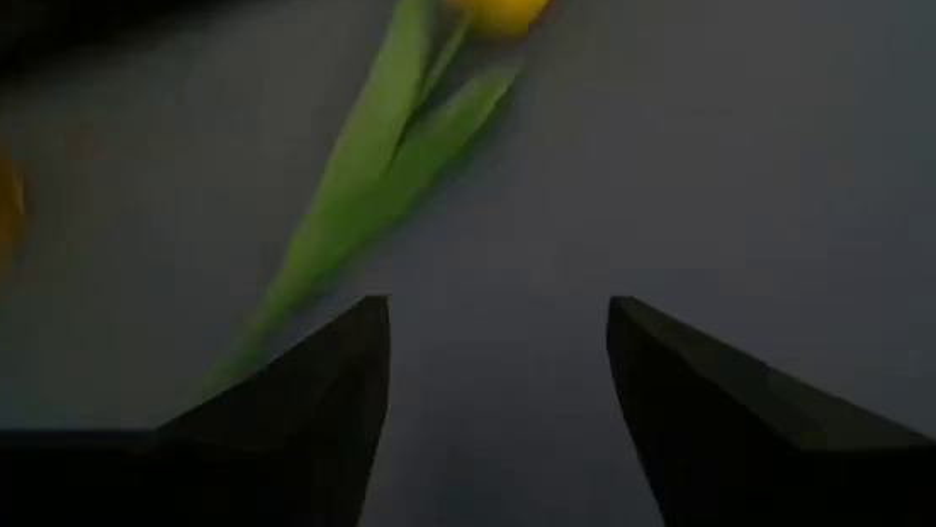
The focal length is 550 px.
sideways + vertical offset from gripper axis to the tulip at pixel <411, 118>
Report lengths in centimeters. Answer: Needs 2.3 centimetres to the left and 2.5 centimetres up to point at the tulip at pixel <411, 118>.
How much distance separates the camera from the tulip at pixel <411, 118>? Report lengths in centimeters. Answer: 17.8 centimetres.
